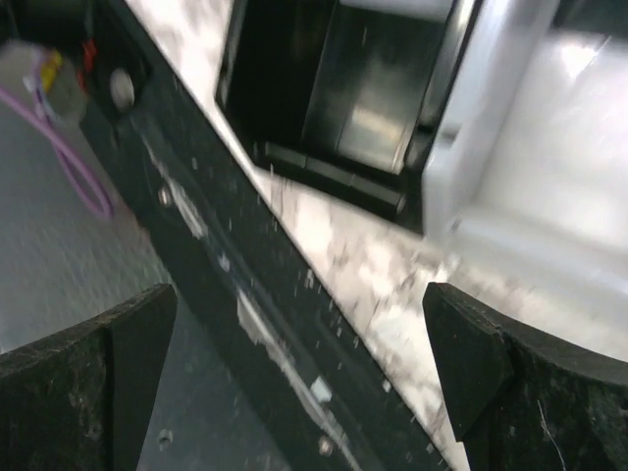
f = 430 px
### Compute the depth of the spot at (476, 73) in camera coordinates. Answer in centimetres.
16.0 centimetres

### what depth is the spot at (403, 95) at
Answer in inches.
9.9 inches

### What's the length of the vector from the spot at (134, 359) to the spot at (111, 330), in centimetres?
1.6 centimetres

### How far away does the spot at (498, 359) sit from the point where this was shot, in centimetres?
9.1 centimetres

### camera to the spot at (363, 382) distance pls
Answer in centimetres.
29.6 centimetres

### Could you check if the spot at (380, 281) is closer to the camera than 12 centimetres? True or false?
False

